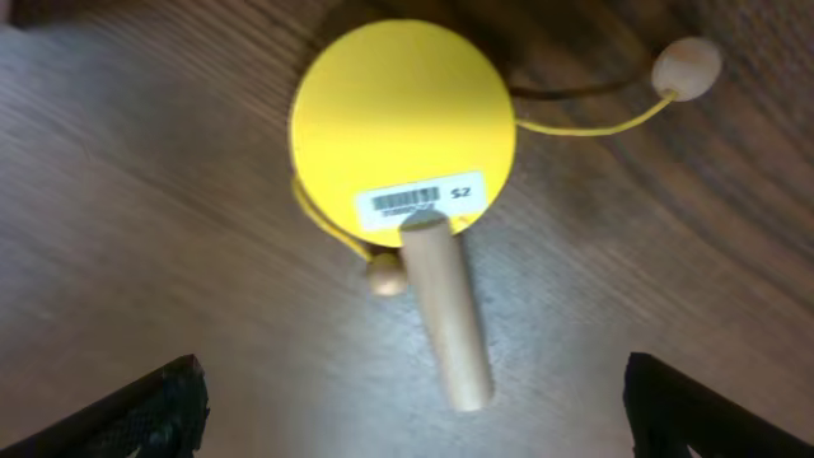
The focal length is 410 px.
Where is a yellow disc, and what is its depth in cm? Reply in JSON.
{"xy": [402, 115], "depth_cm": 9.0}
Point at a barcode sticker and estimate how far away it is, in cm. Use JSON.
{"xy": [450, 195], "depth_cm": 9.8}
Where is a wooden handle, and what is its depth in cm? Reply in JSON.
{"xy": [430, 252], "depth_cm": 10.2}
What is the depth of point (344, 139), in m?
0.092
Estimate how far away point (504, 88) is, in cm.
8.8
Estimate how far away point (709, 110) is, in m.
0.098
